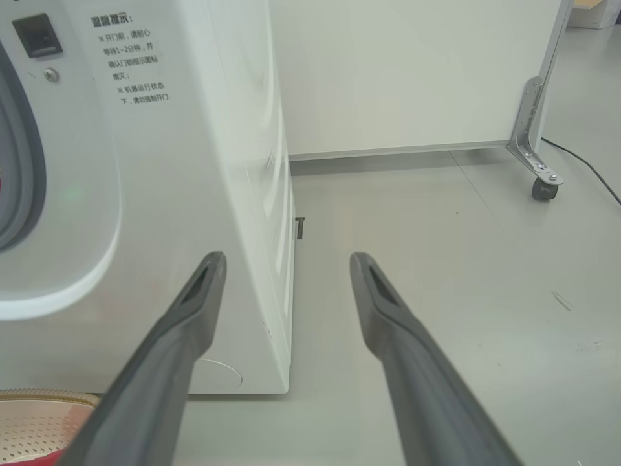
depth of point 100,298 = 265 millimeters
estimated depth of point 598,234 = 640 millimeters
depth to point 227,96 = 201 millimeters
farther one between point 198,149 and point 354,448 = point 354,448
